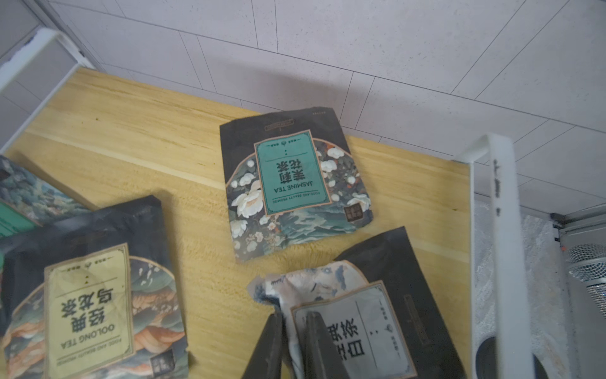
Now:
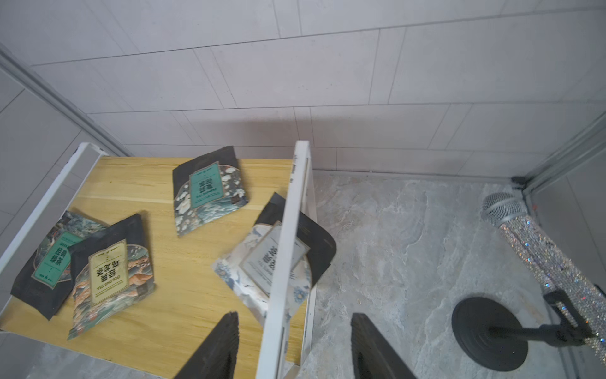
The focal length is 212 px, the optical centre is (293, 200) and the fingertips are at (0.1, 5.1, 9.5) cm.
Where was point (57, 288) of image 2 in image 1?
out of view
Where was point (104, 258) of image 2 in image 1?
[80, 278]
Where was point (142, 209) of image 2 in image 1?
[161, 188]
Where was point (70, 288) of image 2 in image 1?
[2, 333]
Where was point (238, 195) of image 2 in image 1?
[358, 206]
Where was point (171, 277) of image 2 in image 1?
[224, 345]
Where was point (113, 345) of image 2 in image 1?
out of view
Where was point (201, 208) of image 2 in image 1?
[289, 217]
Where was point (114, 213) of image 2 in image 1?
[103, 183]
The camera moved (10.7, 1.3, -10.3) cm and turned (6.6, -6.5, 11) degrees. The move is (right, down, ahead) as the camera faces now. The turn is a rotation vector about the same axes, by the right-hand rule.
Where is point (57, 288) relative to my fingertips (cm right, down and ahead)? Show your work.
Match in image 1: out of view, so can't triangulate
Estimated depth ~ 21.4 cm
Right of the camera ~ -23.9 cm
Down from the camera ~ 8.2 cm
Offset = (right, down, depth) - fingertips = (-23.9, 8.2, 21.4) - (0.1, 5.1, 9.5) = (-24.0, 3.1, 11.9) cm
Would closing now pinch that exact spot? no
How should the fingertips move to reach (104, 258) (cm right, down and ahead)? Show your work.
Match in image 1: (80, 278)
Lens distortion: small
With the camera's turn undone = (80, 278) rotated by (-6.6, 6.5, -11) degrees = (133, 334)
Parallax in y = 334 - 258 = 76 px
Pixels from centre = 334 - 200 = 134 px
Depth = (focal length * move down - pixels from centre * move ahead) / parallax = (212 * 1.3 - 134 * (-10.3)) / 76 = (275.6 - (-1380.2)) / 76 = 1655.8 / 76 = 21.8 cm
Right of the camera ~ -19.5 cm
Down from the camera ~ 5.5 cm
Offset = (right, down, depth) - fingertips = (-19.5, 5.5, 21.8) - (0.1, 5.1, 9.5) = (-19.6, 0.4, 12.3) cm
Would closing now pinch that exact spot? no
